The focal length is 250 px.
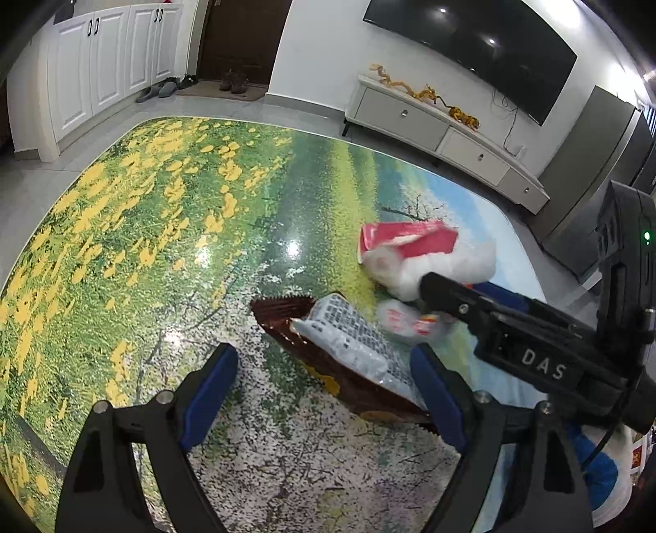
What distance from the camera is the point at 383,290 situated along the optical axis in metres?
0.172

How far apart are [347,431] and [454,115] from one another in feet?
6.224

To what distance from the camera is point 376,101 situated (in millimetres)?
1226

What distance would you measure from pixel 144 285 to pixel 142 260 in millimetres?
20

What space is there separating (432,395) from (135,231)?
0.206 m

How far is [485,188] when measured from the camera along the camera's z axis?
173.5cm

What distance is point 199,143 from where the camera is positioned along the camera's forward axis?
22.3 centimetres

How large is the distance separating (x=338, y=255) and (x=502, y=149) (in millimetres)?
2158

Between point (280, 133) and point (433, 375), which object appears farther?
point (280, 133)

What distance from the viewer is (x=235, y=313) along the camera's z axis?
0.134 metres

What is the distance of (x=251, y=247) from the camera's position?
16.4 cm

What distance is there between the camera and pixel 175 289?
13.1 centimetres

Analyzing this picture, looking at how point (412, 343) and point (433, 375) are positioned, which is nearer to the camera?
point (433, 375)

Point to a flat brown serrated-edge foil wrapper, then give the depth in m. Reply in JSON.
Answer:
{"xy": [328, 365], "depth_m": 0.105}

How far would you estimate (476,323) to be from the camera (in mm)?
101

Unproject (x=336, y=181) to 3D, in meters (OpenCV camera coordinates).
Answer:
(0.012, -0.093, 0.235)

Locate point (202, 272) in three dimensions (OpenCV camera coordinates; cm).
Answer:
(-7.5, -0.2, 14.3)

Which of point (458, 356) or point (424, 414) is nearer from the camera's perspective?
point (424, 414)
